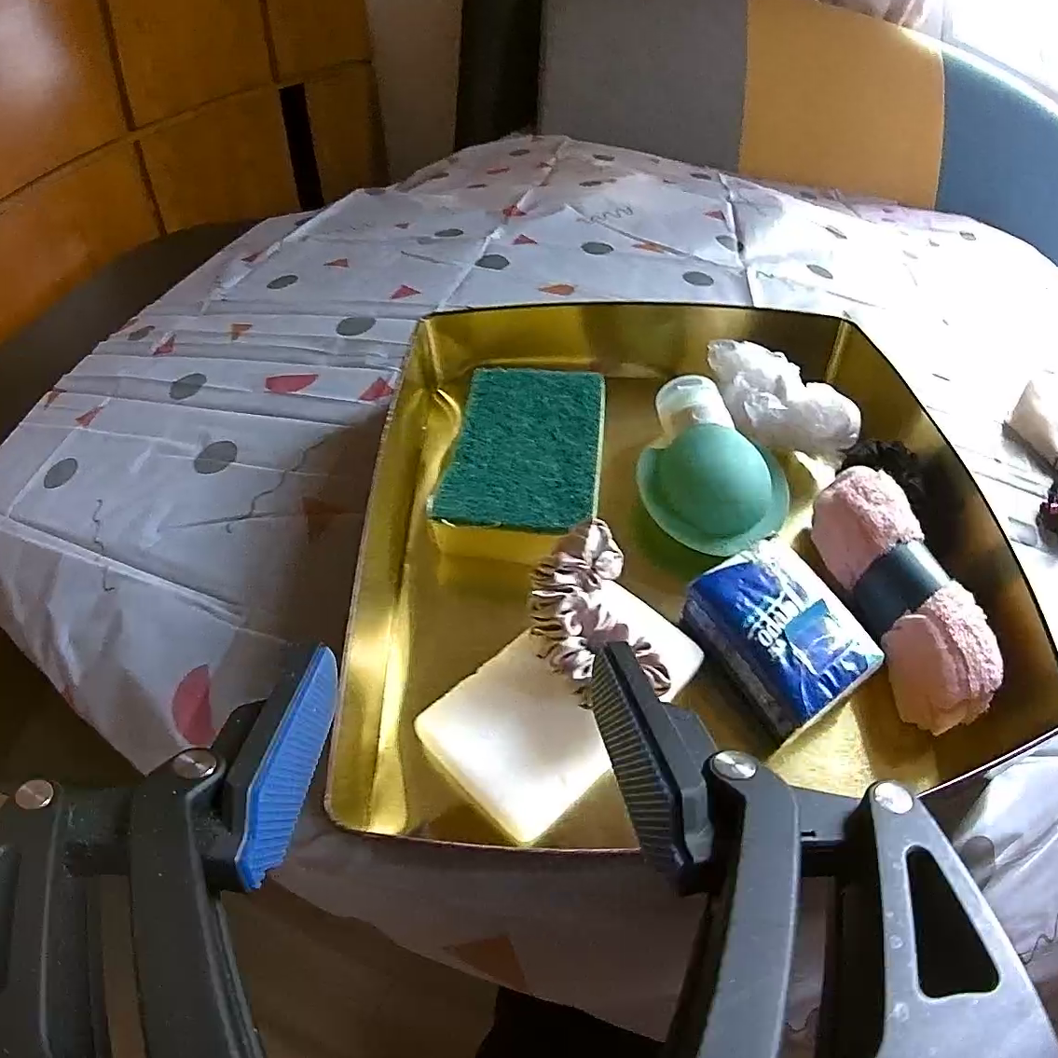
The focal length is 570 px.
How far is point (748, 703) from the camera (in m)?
0.193
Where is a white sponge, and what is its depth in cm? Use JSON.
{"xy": [532, 735], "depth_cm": 17.5}
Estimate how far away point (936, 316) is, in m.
0.410
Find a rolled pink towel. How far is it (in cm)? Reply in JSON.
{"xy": [914, 595], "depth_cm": 17.6}
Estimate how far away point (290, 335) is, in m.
0.415
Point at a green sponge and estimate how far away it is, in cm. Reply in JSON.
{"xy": [523, 455], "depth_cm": 25.5}
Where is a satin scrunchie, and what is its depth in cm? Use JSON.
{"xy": [583, 604], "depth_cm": 19.1}
